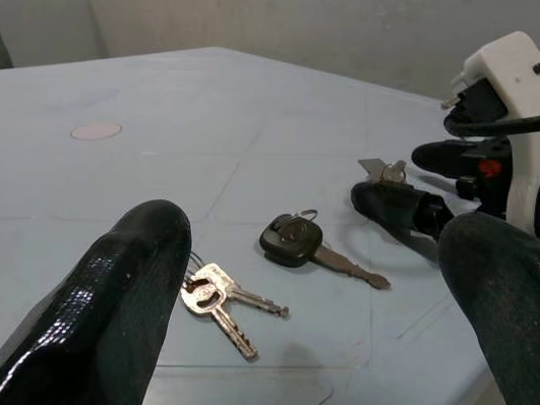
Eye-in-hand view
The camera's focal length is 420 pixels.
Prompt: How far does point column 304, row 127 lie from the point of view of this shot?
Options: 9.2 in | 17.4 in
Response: 17.4 in

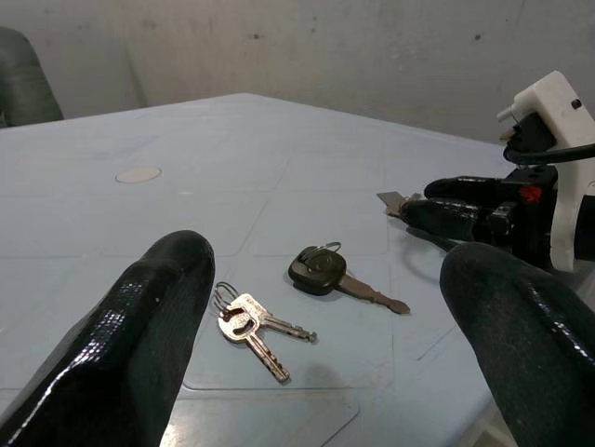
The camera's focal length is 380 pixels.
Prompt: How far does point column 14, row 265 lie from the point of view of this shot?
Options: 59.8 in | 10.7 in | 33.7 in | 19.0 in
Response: 10.7 in

